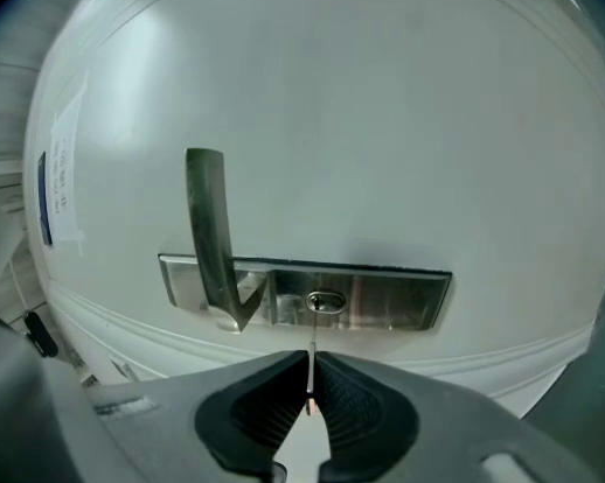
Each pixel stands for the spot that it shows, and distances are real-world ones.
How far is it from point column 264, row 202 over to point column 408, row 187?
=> 12.5 cm
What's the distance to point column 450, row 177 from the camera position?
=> 12.7 cm
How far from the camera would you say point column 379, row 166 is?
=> 13.6 cm
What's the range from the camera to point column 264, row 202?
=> 15.5 cm
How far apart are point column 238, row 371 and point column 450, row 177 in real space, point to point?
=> 20.7 cm
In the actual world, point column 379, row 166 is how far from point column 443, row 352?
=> 24.2 cm
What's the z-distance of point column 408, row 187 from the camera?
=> 13.5 cm
